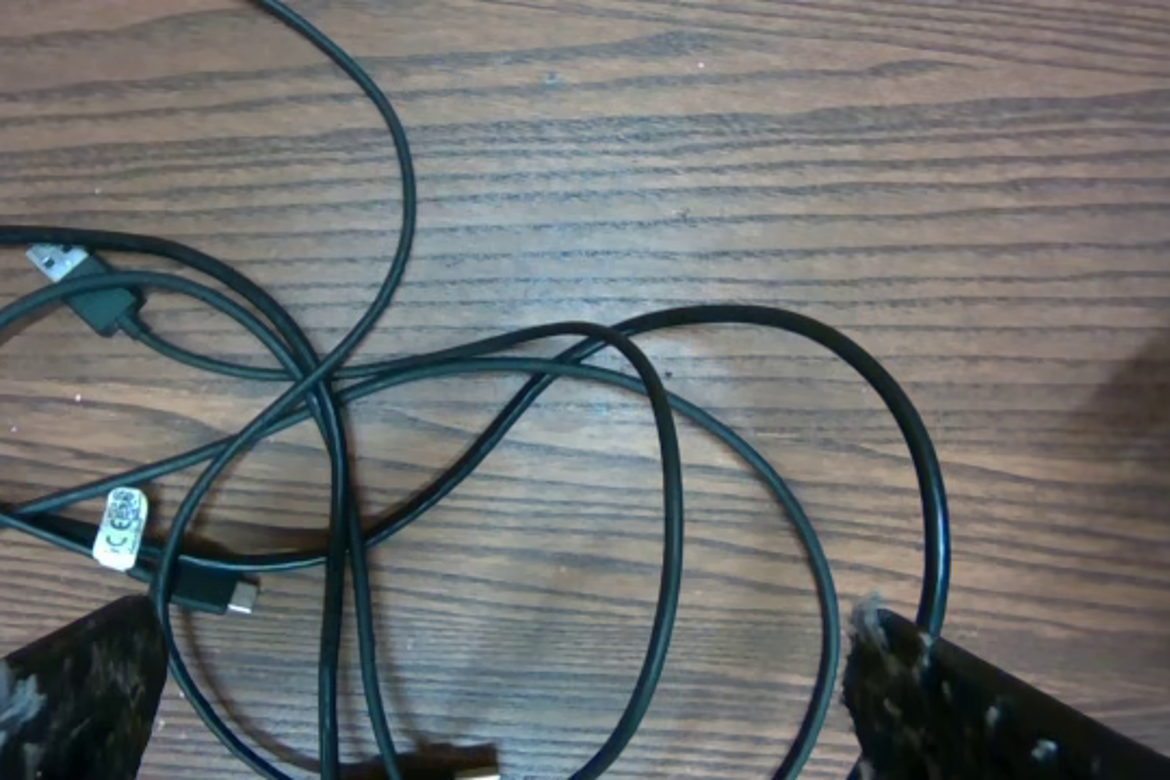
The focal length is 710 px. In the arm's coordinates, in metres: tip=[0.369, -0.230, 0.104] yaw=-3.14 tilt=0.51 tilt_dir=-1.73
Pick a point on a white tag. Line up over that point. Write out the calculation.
White tag: pixel (122, 527)
Spot straight below the gripper: (475, 526)
Error right in the image ~ -0.093 m
Error up in the image ~ 0.001 m
Image right, in the arm's axes = (cos(yaw), sin(yaw)) = (cos(-3.14), sin(-3.14)) = (-1.000, -0.002)
Image up, in the arm's axes = (-sin(yaw), cos(yaw)) = (0.002, -1.000)
Move = error right * image right + error up * image up = -0.093 * (-1.000, -0.002) + 0.001 * (0.002, -1.000) = (0.093, -0.001) m
Target = tip + move = (0.369, -0.230) + (0.093, -0.001) = (0.462, -0.231) m
Length of the move = sqrt(0.093**2 + (-0.001)**2) = 0.093 m
Lined up already (within 0.02 m)? 0.093 >= 0.02, so no
